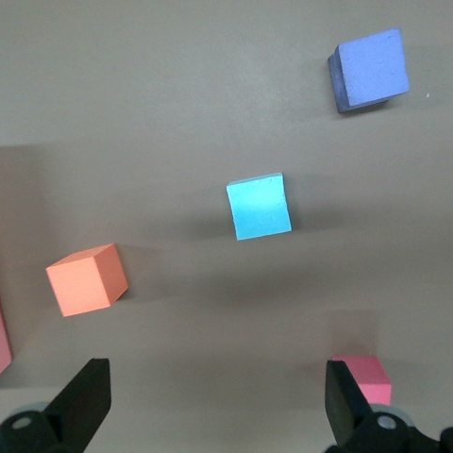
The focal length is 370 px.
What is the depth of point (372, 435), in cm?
9.9
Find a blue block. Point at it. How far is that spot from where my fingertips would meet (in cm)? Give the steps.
Where the fingertips would meet: at (219, 368), depth ≈ 16.4 cm
Blue block: at (368, 73), depth ≈ 34.8 cm
Forward = object depth - fingertip depth = 34.8 - 16.4 = 18.4 cm
Right of the fingertips ≈ 13.1 cm
Down from the fingertips ≈ -21.3 cm
Total distance = sqrt(forward^2 + right^2 + down^2) = sqrt(18.4^2 + 13.1^2 + (-21.3)^2) = 31.0 cm
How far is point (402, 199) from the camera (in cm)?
42.9
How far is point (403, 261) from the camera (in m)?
0.446
